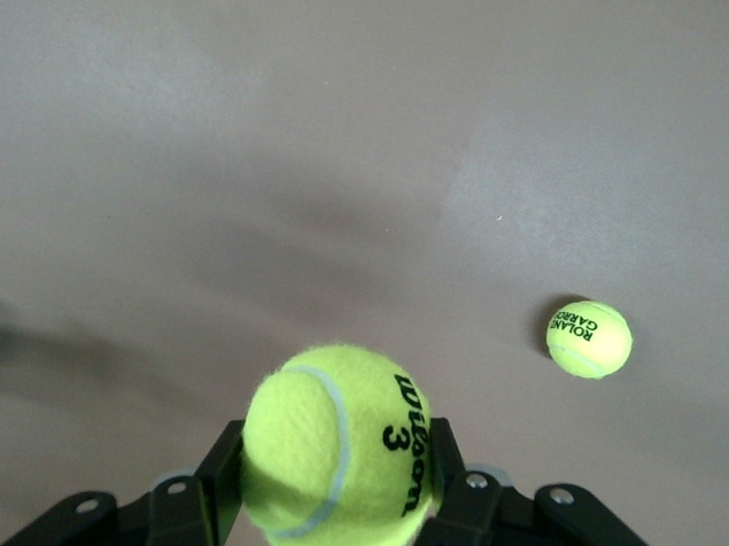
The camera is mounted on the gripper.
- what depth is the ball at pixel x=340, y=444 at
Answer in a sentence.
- It's roughly 0.121 m from the lens.
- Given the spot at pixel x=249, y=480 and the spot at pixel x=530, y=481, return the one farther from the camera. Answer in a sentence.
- The spot at pixel x=530, y=481 lies farther out.
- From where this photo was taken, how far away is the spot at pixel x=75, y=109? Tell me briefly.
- Somewhere near 0.473 m.
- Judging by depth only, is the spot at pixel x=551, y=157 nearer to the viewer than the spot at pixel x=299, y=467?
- no
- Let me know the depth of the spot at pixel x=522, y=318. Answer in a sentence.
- The depth is 0.431 m.
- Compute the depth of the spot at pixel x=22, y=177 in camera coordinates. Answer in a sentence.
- The depth is 0.494 m.
